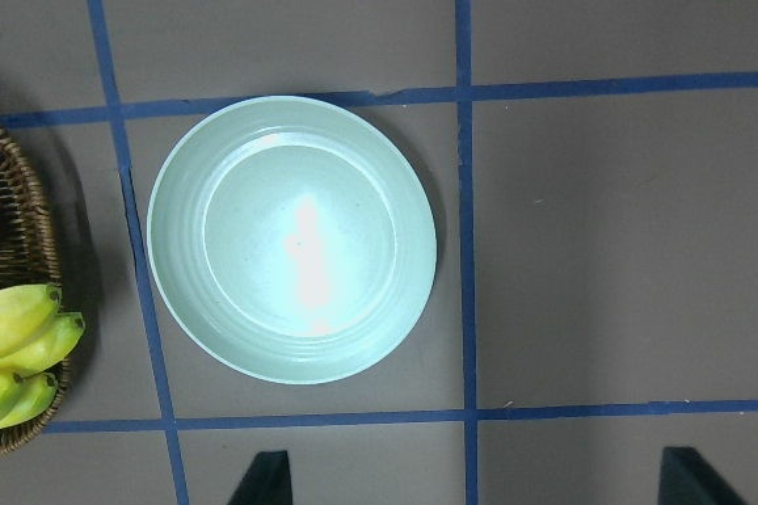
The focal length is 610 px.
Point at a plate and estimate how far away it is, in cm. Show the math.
Pixel: (290, 226)
Opposite edges: (186, 135), (396, 345)
Apparent span = sqrt((396 - 186)^2 + (345 - 135)^2) = 297 px
True span: about 19.7 cm
Depth = focal length * true span / apparent span = 610 * 19.7 / 297 = 40.5 cm
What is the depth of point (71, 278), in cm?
45.2
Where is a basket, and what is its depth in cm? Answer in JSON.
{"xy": [28, 235], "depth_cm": 43.3}
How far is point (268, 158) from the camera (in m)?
0.42
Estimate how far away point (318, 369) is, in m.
0.45
